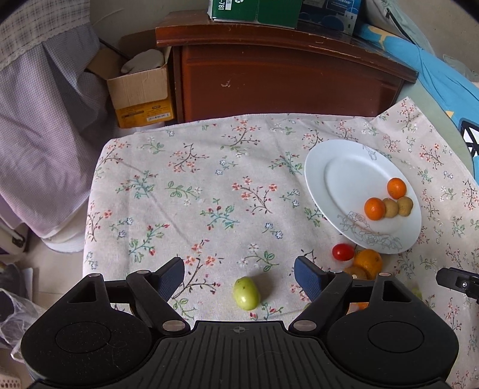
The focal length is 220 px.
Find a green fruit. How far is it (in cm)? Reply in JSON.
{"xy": [245, 291], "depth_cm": 18.3}
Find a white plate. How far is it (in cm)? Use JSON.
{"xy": [345, 173], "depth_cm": 30.4}
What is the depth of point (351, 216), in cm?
25.9
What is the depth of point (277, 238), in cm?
23.9
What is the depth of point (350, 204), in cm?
27.1
